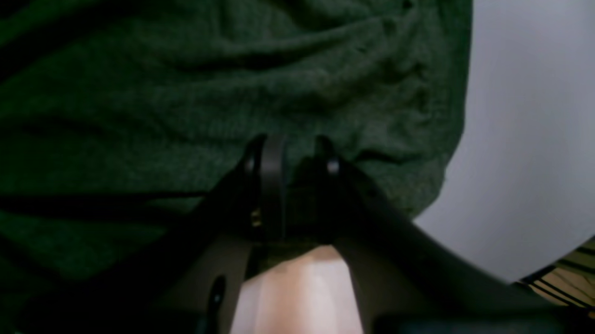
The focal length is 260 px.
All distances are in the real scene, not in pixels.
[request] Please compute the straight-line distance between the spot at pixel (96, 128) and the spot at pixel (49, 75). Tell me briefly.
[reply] approx 27 mm
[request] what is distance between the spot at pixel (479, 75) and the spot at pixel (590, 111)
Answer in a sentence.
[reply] The distance is about 96 mm.
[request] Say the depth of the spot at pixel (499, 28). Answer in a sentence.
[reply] The camera is 151 mm from the spot at pixel (499, 28).
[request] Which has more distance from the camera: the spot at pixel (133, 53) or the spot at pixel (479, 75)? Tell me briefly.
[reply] Farther: the spot at pixel (479, 75)
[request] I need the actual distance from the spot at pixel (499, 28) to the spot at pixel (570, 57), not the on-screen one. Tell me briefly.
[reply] 60 mm or so.
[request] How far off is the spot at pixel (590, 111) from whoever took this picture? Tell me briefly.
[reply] Estimated at 169 mm.
